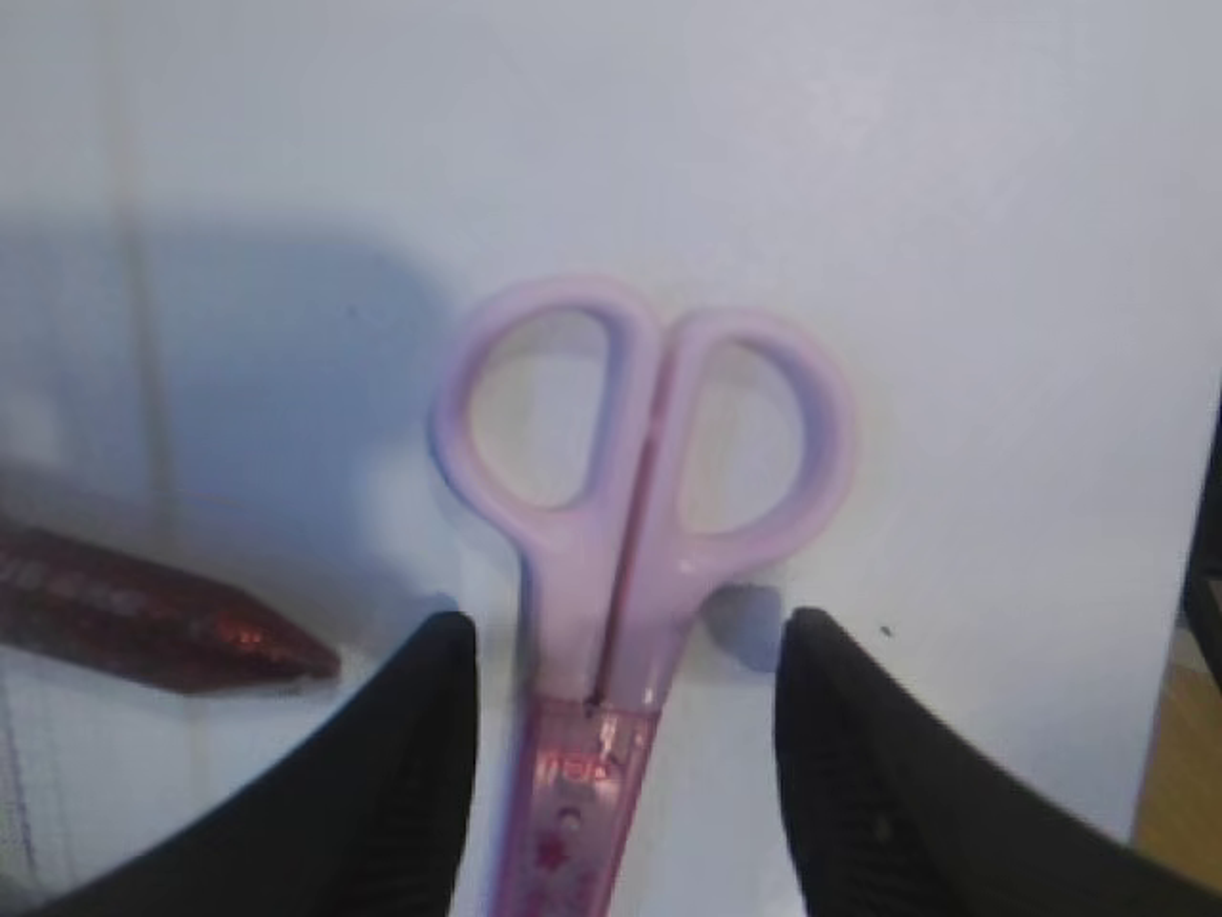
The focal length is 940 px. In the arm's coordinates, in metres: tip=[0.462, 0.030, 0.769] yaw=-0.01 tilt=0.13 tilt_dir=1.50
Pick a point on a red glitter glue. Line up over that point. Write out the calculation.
Red glitter glue: pixel (134, 612)
Spot straight below the gripper: (628, 667)
Gap right in the image ≈ -0.058 m
Gap up in the image ≈ 0.011 m
Image right, in the arm's axes = (cos(yaw), sin(yaw)) = (cos(-0.01), sin(-0.01)) = (1.000, -0.010)
Image up, in the arm's axes = (-sin(yaw), cos(yaw)) = (0.010, 1.000)
Move = gap right × image right + gap up × image up = -0.058 × (1.000, -0.010) + 0.011 × (0.010, 1.000) = (-0.058, 0.012) m
New position = tip + move = (0.462, 0.030) + (-0.058, 0.012) = (0.404, 0.042) m
Distance to move = √((-0.058)² + 0.012²) = 0.059 m
Lined up before the move (within 0.02 m)? 0.059 ≥ 0.02, so no
